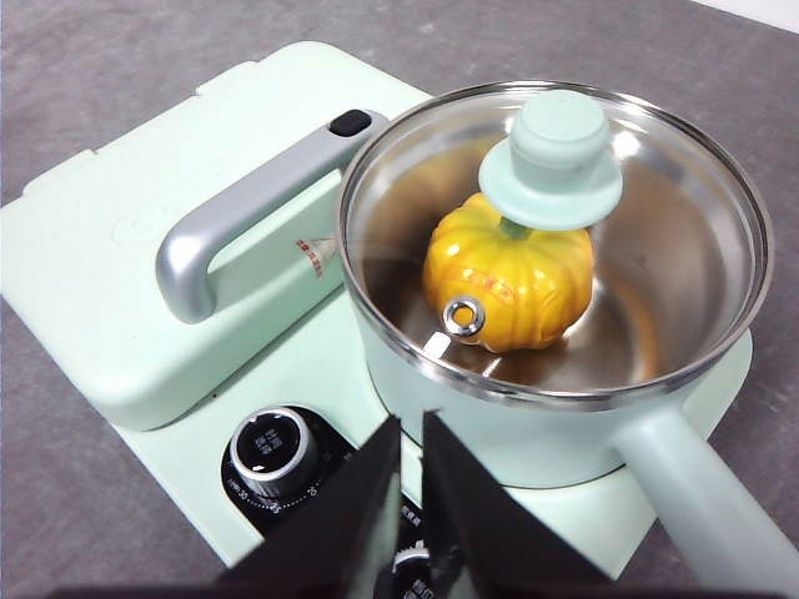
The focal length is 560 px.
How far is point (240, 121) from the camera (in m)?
0.35
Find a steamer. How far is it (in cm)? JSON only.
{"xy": [537, 437], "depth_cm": 19.2}
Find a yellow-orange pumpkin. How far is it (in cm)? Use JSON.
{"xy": [511, 291], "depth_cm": 24.5}
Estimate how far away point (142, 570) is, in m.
0.28
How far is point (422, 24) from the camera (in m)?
0.58
